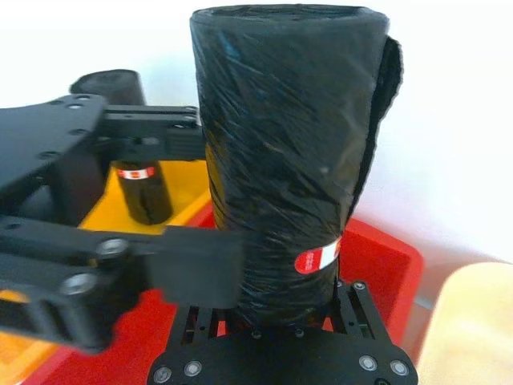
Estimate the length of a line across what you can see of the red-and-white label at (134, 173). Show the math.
True size: about 3.3 cm
Edges: (119, 175), (154, 172)
Size in pixels = sqrt((154 - 119)^2 + (175 - 172)^2) = 35 px
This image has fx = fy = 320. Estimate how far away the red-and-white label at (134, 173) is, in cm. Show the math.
Distance from the camera = focal length * true size / size in pixels = 320 * 3.3 / 35 = 30.2 cm
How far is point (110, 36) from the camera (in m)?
0.350
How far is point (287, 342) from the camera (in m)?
0.103
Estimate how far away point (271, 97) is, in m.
0.069
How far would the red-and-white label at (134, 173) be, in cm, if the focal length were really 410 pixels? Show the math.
Distance from the camera = focal length * true size / size in pixels = 410 * 3.3 / 35 = 38.7 cm
